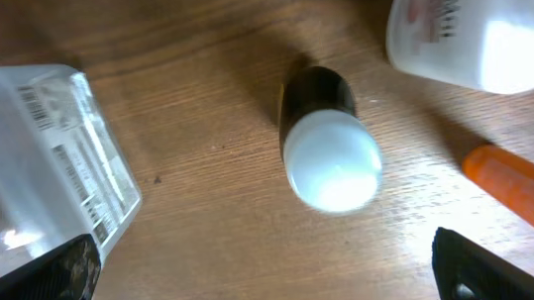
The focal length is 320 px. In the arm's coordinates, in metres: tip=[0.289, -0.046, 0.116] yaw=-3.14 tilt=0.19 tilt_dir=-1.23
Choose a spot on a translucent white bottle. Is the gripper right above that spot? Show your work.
Translucent white bottle: pixel (480, 22)
Going straight down, the gripper lands at: (265, 140)
Offset right in the picture ≈ 0.072 m
Offset up in the picture ≈ 0.068 m
Picture right, in the arm's axes = (cos(yaw), sin(yaw)) = (cos(-3.14), sin(-3.14)) = (-1.000, -0.002)
Picture up, in the arm's axes = (-sin(yaw), cos(yaw)) = (0.002, -1.000)
Move = offset right · picture right + offset up · picture up = 0.072 · (-1.000, -0.002) + 0.068 · (0.002, -1.000) = (-0.072, -0.068) m
New position = tip + move = (0.289, -0.046) + (-0.072, -0.068) = (0.217, -0.114) m
Distance to move = √((-0.072)² + (-0.068)²) = 0.099 m
Lined up (within 0.02 m)? 0.099 ≥ 0.02, so no
